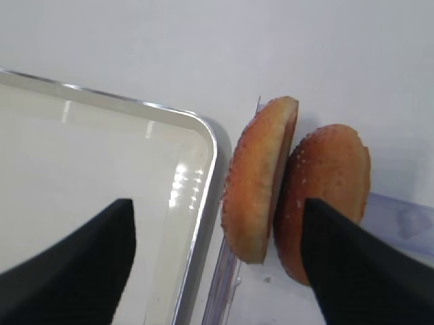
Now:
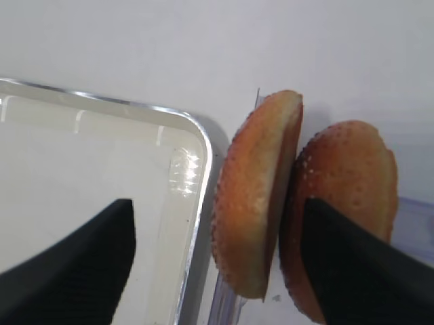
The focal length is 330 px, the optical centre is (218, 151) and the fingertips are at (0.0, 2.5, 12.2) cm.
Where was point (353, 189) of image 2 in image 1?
[336, 173]
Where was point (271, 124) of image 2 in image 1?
[276, 120]
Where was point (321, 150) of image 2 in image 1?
[312, 145]
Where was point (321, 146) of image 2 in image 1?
[311, 142]
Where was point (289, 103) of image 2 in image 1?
[289, 106]
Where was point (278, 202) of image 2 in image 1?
[277, 183]
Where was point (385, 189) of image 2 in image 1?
[361, 174]
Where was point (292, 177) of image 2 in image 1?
[287, 167]
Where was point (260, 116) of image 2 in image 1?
[266, 114]
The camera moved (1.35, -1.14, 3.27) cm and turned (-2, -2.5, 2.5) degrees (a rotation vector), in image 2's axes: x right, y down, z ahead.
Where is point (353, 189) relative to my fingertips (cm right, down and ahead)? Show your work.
Match in image 1: (336, 173)
Lens distortion: small
Corrected for the turn = (336, 173) rotated by (2, 2.5, -2.5) degrees = (353, 156)
Shift in y = 156 - 189 = -33 px
Pixels from centre = 156 - 151 = 5 px
Depth = (focal length * move down - pixels from centre * move ahead) / shift = (330 * (-1.14) - 5 * 3.27) / (-33) = (-376.2 - 16.35) / (-33) = -392.55 / (-33) = 11.9 cm
Right of the camera = (x - centre x) * depth / focal length = (353 - 218) * 11.9 / 330 = 4.9 cm
Down from the camera = (y - centre y) * depth / focal length = (189 - 151) * 11.9 / 330 = 1.4 cm
From the fingertips = (right, down, depth) - fingertips = (4.9, 1.4, 11.9) - (0.0, 2.5, 12.2) = (4.9, -1.1, -0.3) cm
Is that point where the fingertips would close? maybe
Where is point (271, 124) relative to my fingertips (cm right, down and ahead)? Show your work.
Match in image 1: (276, 120)
Lens distortion: small
Corrected for the turn = (276, 120) rotated by (2, 2.5, -2.5) degrees = (290, 105)
Shift in x = 290 - 271 = 19 px
Pixels from centre = 290 - 218 = 72 px
Depth = (focal length * move right - pixels from centre * move ahead) / shift = (330 * 1.35 - 72 * 3.27) / 19 = (445.5 - 235.44) / 19 = 210.06 / 19 = 11.1 cm
Right of the camera = (x - centre x) * depth / focal length = (271 - 218) * 11.1 / 330 = 1.8 cm
Down from the camera = (y - centre y) * depth / focal length = (124 - 151) * 11.1 / 330 = -0.9 cm
From the fingertips = (right, down, depth) - fingertips = (1.8, -0.9, 11.1) - (0.0, 2.5, 12.2) = (1.8, -3.4, -1.1) cm
Is that point where the fingertips would close? no
